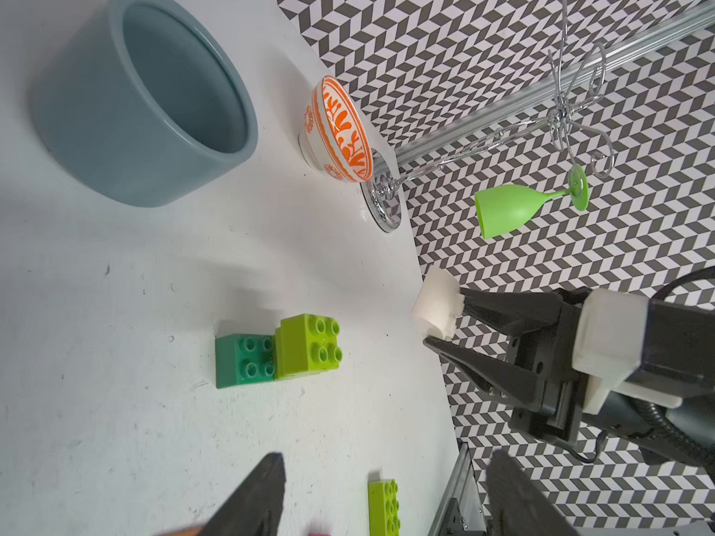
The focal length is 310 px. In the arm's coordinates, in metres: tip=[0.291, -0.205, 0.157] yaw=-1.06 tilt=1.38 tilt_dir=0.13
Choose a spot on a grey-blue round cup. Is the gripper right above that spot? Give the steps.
Grey-blue round cup: at (142, 110)
Where the gripper would land: (109, 490)
Offset right in the picture ~ -0.086 m (as if seen from straight overhead; perspective puts the point's pixel right of the landing spot)
Offset up in the picture ~ 0.118 m
Picture right, in the arm's axes = (cos(yaw), sin(yaw)) = (cos(-1.06), sin(-1.06)) = (0.489, -0.872)
Picture up, in the arm's axes = (-sin(yaw), cos(yaw)) = (0.872, 0.489)
Move = offset right * picture right + offset up * picture up = -0.086 * (0.489, -0.872) + 0.118 * (0.872, 0.489) = (0.061, 0.133) m
New position = tip + move = (0.291, -0.205) + (0.061, 0.133) = (0.352, -0.072) m
Length of the move = sqrt(0.061**2 + 0.133**2) = 0.146 m
Lined up (within 0.02 m)? 0.146 >= 0.02, so no
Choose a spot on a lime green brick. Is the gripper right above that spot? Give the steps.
Lime green brick: at (308, 353)
Where the gripper would land: (109, 490)
Offset right in the picture ~ 0.053 m
Offset up in the picture ~ 0.074 m
Picture right, in the arm's axes = (cos(yaw), sin(yaw)) = (cos(-1.06), sin(-1.06)) = (0.489, -0.872)
Picture up, in the arm's axes = (-sin(yaw), cos(yaw)) = (0.872, 0.489)
Move = offset right * picture right + offset up * picture up = 0.053 * (0.489, -0.872) + 0.074 * (0.872, 0.489) = (0.090, -0.010) m
New position = tip + move = (0.291, -0.205) + (0.090, -0.010) = (0.381, -0.215) m
Length of the move = sqrt(0.090**2 + (-0.010)**2) = 0.091 m
Lined up (within 0.02 m)? 0.091 >= 0.02, so no
